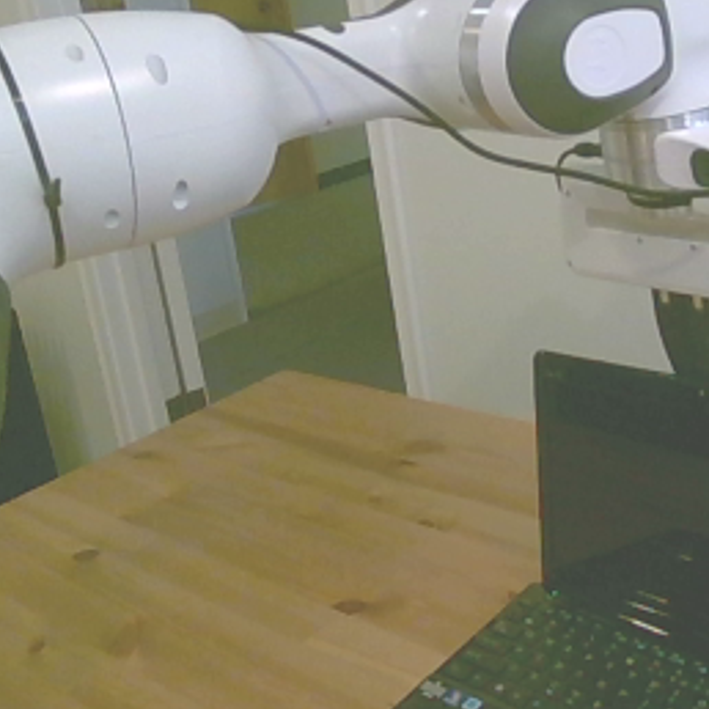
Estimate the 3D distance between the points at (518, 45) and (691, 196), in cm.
16.7
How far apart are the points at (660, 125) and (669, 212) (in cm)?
7.0
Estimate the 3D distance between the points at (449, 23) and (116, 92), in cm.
22.8
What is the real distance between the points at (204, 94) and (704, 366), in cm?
40.1
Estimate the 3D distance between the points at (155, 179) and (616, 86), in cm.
25.9
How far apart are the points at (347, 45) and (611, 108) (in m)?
0.16
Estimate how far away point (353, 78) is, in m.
0.64
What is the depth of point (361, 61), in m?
0.65
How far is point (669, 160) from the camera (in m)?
0.65
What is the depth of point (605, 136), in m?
0.68
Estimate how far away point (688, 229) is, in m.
0.69
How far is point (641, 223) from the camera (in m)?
0.72
